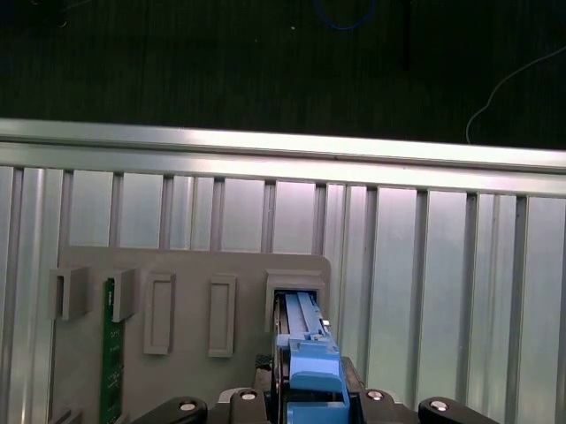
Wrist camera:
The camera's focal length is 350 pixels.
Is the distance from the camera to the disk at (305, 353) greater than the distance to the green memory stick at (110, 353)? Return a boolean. false
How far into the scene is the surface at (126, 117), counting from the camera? Approximately 1089 mm.
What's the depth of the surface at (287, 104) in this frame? Approximately 1090 mm.
